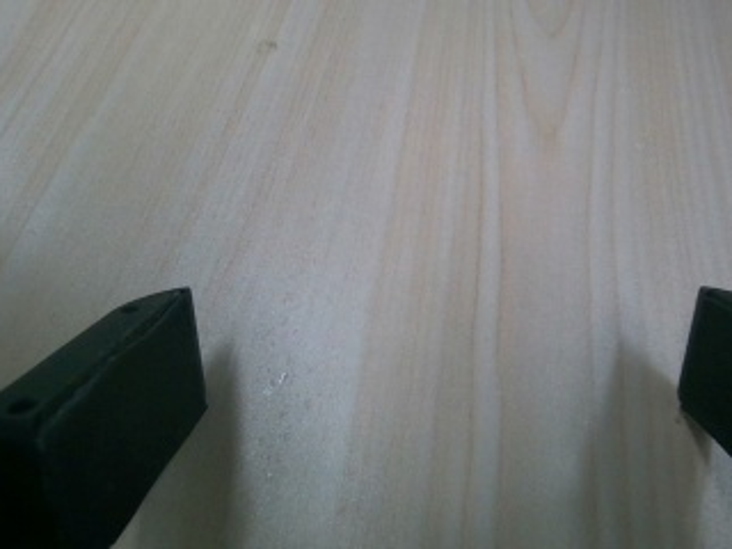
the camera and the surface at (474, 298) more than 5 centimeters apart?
Yes.
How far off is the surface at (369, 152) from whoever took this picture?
12.5 centimeters.
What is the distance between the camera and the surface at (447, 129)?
12.7 centimeters.
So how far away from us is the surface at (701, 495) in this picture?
8.6 centimeters.
